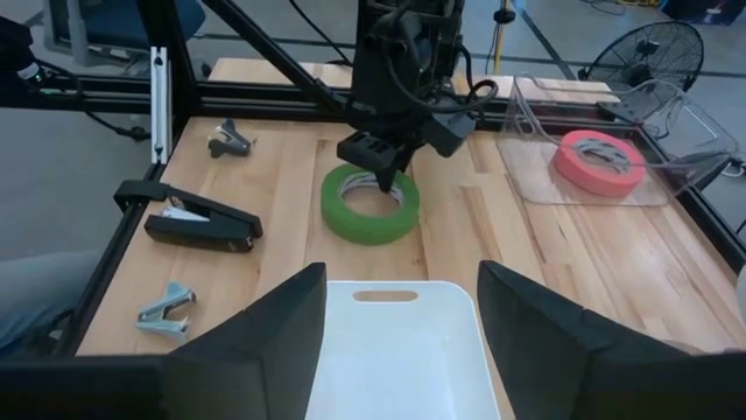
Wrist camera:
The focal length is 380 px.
- my fingertips and the green tape roll at column 364, row 229, less than 0.8 m apart?
1. Yes 2. No
- 1. Yes
- Looking through the gripper camera, what's the vertical distance between the gripper's aim line and the white tray at column 402, row 369?
1. up: 0.20 m 2. down: 0.20 m
- 2. down: 0.20 m
- How much distance separates the camera from the white tray at column 402, row 369?
1. 2.50 m 2. 0.35 m 3. 1.29 m 4. 0.67 m
- 2. 0.35 m
